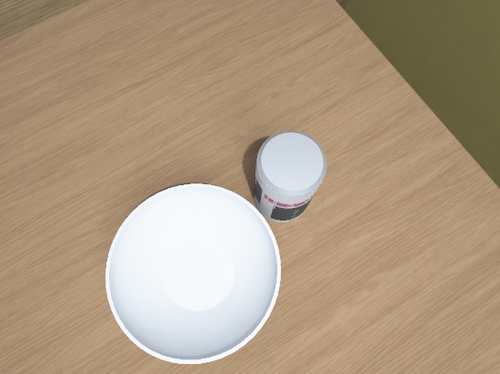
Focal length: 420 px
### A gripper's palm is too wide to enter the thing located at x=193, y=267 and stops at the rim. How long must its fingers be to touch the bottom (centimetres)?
5.4 centimeters.

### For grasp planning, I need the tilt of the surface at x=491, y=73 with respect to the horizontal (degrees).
90°.

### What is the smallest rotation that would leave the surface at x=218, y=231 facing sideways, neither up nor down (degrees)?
54°.

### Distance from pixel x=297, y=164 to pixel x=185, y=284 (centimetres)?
19.0 centimeters.

